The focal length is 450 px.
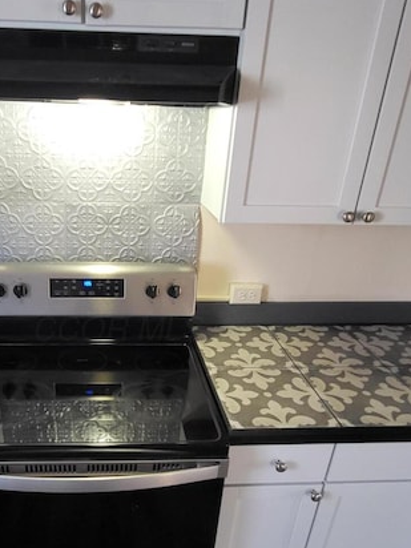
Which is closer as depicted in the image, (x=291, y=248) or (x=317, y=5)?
(x=317, y=5)

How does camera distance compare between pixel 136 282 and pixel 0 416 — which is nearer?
pixel 0 416

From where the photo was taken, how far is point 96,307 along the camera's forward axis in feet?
5.10

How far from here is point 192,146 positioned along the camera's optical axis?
160cm

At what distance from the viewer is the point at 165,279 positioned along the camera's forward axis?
1.60 metres

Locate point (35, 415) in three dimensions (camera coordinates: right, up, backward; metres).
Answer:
(-0.50, -0.42, -1.22)

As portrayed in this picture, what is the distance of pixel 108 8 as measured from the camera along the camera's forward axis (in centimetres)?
115

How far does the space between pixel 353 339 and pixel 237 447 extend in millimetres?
761

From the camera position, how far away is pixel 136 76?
45.7 inches

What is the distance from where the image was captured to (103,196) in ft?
5.14

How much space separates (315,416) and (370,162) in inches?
29.4

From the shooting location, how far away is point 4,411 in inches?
47.8

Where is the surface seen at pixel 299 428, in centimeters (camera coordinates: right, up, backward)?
(25, -44, -129)

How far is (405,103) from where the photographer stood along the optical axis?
143 cm

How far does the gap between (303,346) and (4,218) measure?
3.86 feet

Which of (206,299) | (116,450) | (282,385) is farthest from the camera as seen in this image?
(206,299)

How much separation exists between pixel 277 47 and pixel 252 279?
0.80 metres

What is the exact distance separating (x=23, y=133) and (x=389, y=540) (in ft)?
5.89

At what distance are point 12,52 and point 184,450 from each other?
3.60ft

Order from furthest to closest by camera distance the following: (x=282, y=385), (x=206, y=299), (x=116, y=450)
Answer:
(x=206, y=299) > (x=282, y=385) > (x=116, y=450)

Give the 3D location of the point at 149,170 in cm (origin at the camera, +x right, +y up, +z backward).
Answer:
(-21, 34, -158)

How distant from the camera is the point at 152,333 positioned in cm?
164

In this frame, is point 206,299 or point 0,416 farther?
point 206,299
